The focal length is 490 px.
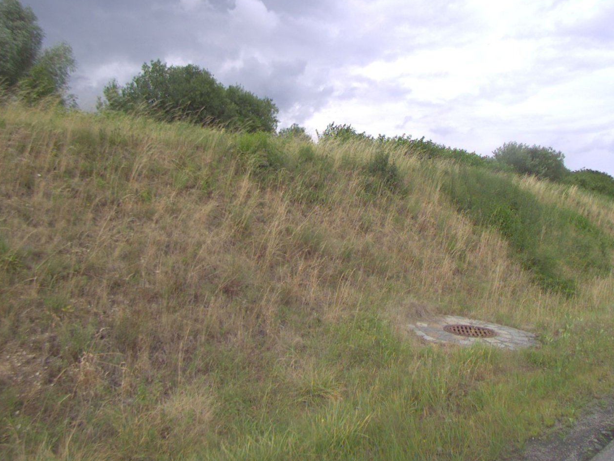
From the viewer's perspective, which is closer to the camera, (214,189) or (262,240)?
(262,240)

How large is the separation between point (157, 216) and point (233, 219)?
129 centimetres

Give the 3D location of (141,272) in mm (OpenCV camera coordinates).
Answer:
(-2165, 526, 6433)

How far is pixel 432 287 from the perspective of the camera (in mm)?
9490

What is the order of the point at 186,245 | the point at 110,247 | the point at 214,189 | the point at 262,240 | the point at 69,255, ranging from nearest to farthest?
the point at 69,255 → the point at 110,247 → the point at 186,245 → the point at 262,240 → the point at 214,189

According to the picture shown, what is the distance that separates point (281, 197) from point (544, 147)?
5347cm

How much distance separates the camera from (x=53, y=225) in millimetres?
6475

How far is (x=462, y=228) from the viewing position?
13.0m

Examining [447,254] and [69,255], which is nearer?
[69,255]

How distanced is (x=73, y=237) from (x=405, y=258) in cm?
603

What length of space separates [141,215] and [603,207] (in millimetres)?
30050

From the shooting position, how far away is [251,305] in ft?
22.0

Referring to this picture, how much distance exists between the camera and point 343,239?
31.3ft

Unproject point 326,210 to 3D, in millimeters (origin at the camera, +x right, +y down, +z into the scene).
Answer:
(423, -409, 10342)

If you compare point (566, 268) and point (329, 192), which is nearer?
point (329, 192)

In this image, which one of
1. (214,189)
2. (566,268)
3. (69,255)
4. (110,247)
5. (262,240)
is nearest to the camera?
(69,255)

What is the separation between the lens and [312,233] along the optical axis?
8838mm

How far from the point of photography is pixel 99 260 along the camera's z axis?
20.7 feet

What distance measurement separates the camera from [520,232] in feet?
46.0

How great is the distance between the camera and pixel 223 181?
9.66m

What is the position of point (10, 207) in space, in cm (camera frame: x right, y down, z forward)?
(-388, -29, 645)

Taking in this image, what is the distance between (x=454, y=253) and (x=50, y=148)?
351 inches

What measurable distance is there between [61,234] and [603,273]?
16.0 m
